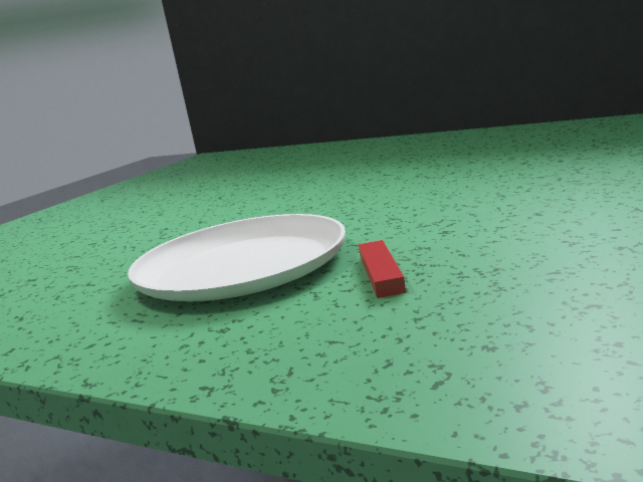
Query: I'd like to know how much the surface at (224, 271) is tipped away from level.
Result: approx. 0°
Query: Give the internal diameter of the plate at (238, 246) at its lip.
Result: approx. 7.4 inches
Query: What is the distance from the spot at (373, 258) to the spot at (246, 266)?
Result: approx. 5.0 inches
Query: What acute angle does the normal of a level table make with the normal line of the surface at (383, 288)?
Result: approx. 90°
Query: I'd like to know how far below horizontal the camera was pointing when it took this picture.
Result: approx. 17°
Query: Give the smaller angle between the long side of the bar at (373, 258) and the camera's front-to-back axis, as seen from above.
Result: approx. 1°
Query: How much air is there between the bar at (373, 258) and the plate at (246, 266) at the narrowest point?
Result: approx. 0.5 inches
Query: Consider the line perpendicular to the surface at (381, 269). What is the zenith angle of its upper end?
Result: approx. 0°
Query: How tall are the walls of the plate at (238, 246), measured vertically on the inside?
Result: approx. 0.7 inches
